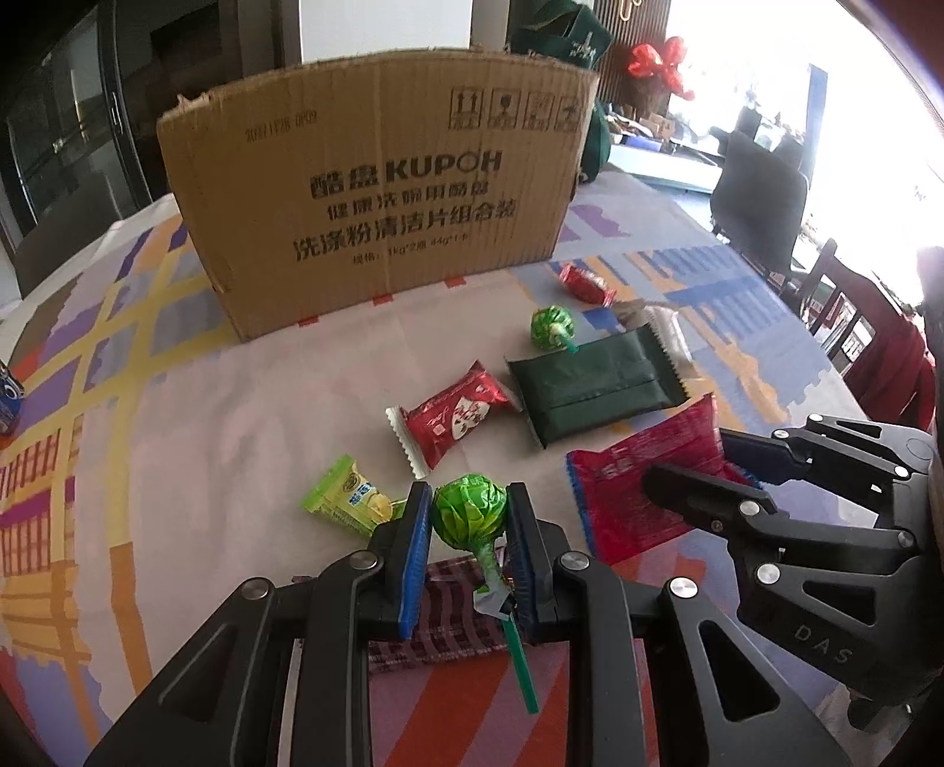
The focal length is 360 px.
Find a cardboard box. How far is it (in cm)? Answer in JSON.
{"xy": [329, 184], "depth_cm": 14.3}
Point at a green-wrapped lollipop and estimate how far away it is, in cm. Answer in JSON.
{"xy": [552, 323], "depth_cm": 19.1}
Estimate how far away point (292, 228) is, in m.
0.15
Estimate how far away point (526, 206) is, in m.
0.20
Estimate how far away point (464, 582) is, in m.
0.13
